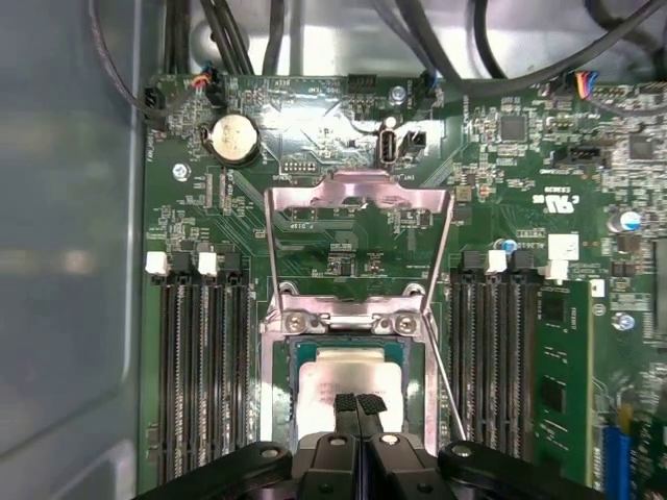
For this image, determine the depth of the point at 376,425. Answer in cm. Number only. 12.9
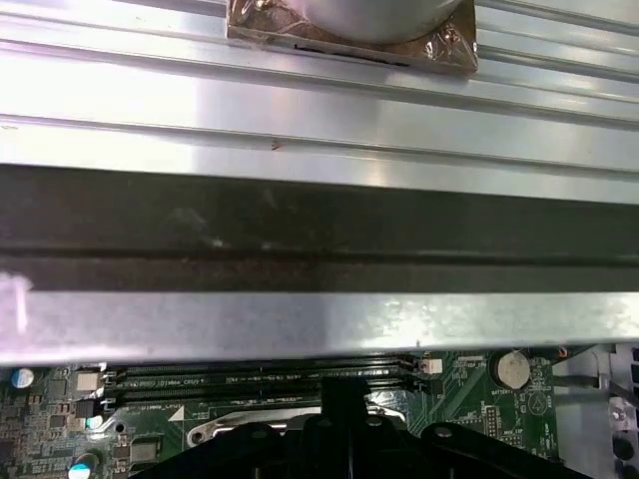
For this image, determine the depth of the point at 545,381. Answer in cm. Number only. 21.8
